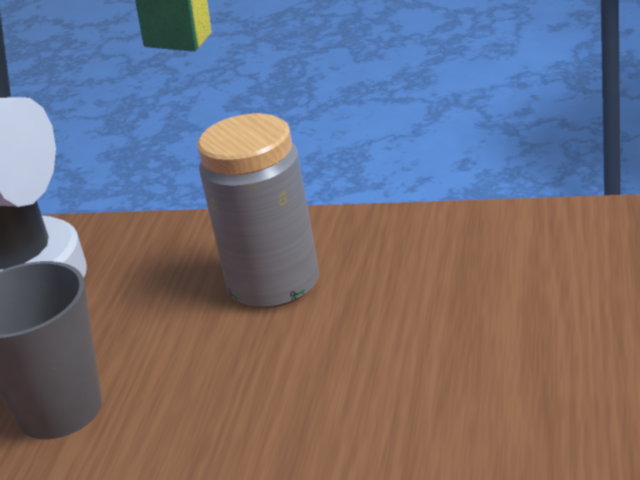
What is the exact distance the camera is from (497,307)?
2.514ft

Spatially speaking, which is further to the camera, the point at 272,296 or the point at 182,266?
the point at 182,266

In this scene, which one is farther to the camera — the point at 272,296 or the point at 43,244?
the point at 43,244

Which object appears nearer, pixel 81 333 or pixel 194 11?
pixel 81 333

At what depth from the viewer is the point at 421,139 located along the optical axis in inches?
92.05

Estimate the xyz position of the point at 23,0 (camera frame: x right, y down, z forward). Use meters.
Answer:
(-0.918, -0.741, 3.493)

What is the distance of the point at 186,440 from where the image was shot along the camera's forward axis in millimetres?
700

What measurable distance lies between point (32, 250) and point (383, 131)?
1.61m

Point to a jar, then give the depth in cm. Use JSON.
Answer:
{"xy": [258, 210], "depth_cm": 75.6}

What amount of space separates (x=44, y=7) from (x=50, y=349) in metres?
2.91

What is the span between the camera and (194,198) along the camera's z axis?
2272 mm

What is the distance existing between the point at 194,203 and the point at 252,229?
1506mm

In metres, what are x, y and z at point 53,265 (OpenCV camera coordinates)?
(-0.171, 0.016, 0.723)

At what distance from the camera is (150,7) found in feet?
3.47

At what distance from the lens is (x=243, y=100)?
8.632ft

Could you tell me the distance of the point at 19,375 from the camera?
0.68 m

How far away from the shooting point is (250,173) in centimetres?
74.6

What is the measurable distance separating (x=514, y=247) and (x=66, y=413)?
0.34 m
